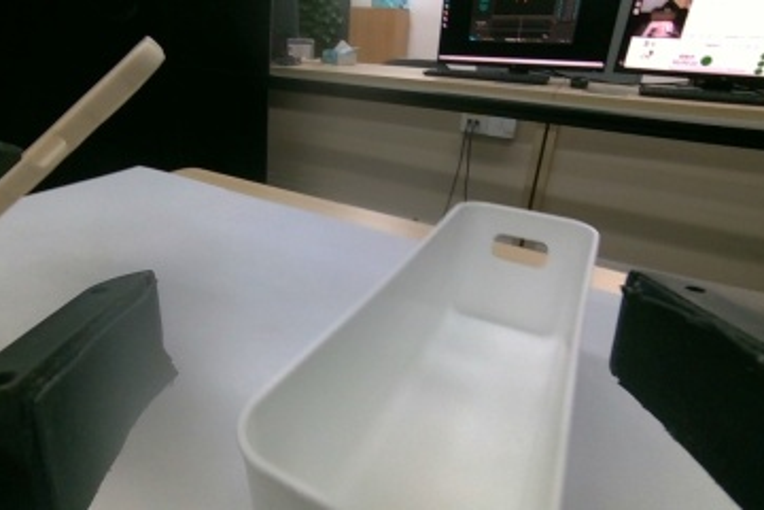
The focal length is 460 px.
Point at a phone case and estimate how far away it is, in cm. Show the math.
Pixel: (32, 160)
Opposite edges: (24, 151), (47, 175)
Span in pixels = sqrt((47 - 24)^2 + (175 - 151)^2) = 33 px
True span ≈ 1.5 cm
Distance from the camera = focal length * true span / span in pixels = 460 * 1.5 / 33 = 20.9 cm
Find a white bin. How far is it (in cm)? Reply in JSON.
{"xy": [448, 372], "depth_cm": 31.8}
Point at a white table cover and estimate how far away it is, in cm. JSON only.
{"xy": [215, 287], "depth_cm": 40.9}
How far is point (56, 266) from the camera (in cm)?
43.8
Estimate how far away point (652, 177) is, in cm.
133.3
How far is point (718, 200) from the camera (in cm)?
127.7
